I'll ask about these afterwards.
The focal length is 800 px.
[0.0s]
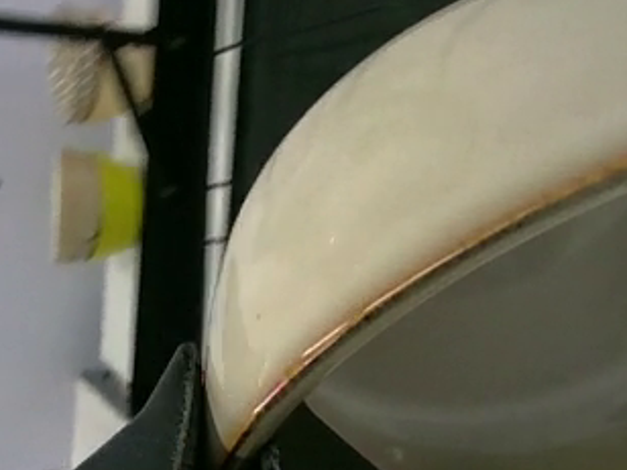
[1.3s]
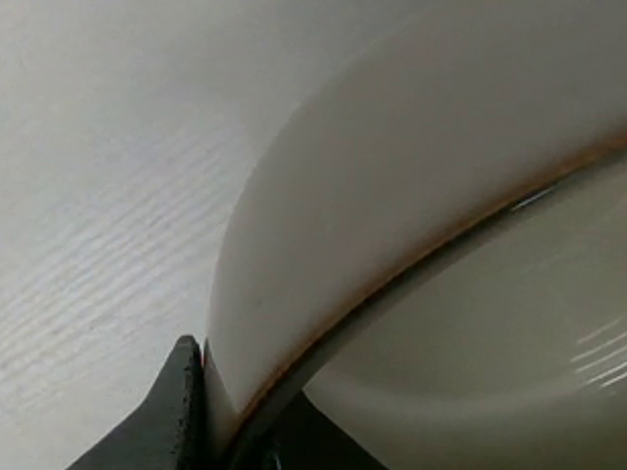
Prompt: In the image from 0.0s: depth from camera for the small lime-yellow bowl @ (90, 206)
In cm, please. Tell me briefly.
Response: Roughly 74.4 centimetres from the viewpoint.

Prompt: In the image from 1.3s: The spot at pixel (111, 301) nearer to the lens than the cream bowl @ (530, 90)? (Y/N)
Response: N

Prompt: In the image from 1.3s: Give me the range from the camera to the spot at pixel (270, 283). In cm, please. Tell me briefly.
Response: Around 9.8 centimetres.

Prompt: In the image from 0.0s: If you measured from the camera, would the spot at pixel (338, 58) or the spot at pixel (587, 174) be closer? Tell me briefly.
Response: That would be the spot at pixel (587, 174).

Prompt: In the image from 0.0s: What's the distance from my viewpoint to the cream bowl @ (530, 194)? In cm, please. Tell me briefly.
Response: The depth is 8.0 centimetres.

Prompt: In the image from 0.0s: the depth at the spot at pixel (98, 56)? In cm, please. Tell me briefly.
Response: Maybe 72.4 centimetres.

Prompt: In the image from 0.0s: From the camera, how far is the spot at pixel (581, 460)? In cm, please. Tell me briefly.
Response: Maybe 17.5 centimetres.

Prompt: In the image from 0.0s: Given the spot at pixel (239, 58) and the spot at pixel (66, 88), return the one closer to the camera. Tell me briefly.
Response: Closer: the spot at pixel (239, 58)

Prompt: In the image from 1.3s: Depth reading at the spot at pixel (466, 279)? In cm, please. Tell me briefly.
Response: The spot at pixel (466, 279) sits about 15.8 centimetres away.

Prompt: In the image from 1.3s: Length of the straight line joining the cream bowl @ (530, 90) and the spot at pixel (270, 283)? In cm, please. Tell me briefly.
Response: Estimated: 3.7 centimetres.

